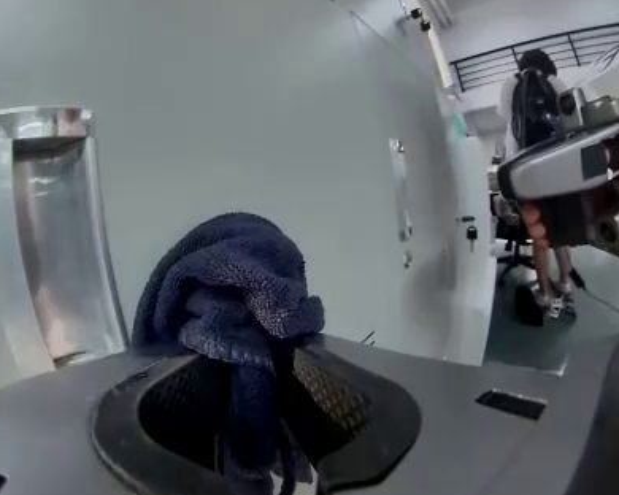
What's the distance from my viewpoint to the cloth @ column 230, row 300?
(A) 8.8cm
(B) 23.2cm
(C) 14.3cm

A

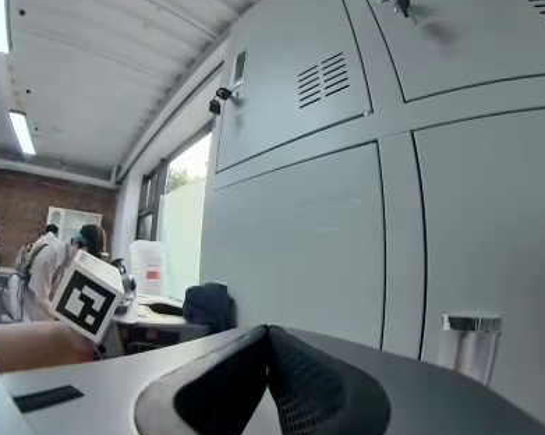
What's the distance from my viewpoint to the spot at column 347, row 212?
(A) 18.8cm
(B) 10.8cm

A

